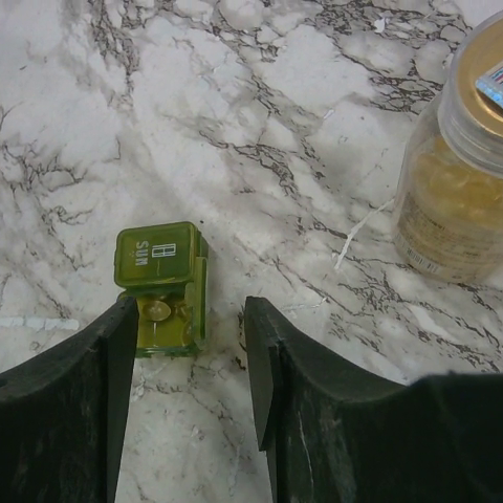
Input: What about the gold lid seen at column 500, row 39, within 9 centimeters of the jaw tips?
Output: no
